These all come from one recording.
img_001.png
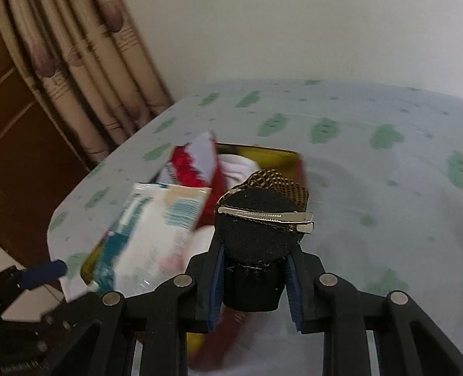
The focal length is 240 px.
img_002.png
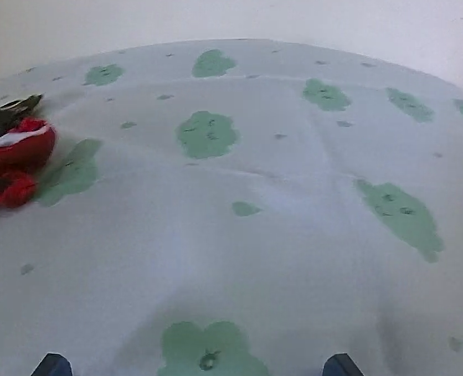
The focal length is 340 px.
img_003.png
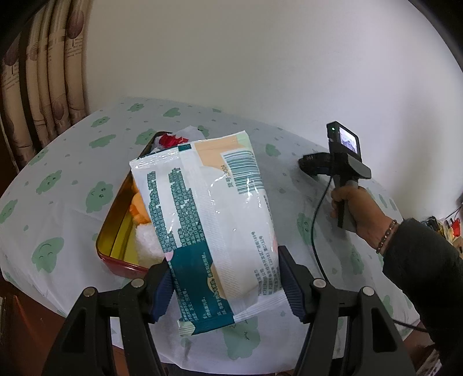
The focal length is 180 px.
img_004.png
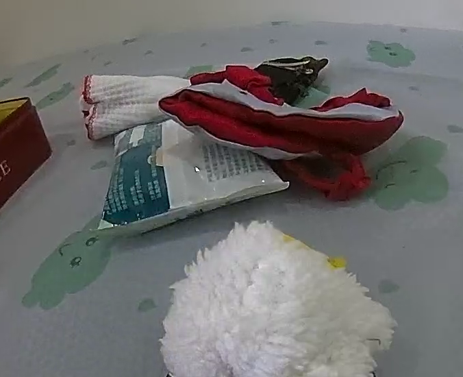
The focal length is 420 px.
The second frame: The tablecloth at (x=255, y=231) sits seventeen centimetres from the camera.
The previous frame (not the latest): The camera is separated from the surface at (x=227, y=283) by nine centimetres.
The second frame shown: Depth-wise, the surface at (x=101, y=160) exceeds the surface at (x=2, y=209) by four centimetres.
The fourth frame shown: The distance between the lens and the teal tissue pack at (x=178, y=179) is twenty centimetres.
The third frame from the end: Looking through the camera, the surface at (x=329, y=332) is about thirteen centimetres away.
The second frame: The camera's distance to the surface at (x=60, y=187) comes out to twenty centimetres.
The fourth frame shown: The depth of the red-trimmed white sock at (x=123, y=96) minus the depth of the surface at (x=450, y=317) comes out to fifteen centimetres.
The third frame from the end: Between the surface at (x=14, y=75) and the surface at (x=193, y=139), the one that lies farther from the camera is the surface at (x=14, y=75).
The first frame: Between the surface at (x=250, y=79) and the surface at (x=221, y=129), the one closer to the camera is the surface at (x=221, y=129).
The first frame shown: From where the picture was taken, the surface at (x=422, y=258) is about sixteen centimetres away.
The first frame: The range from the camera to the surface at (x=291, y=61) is forty-six centimetres.
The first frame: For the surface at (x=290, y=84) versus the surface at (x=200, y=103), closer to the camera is the surface at (x=290, y=84).
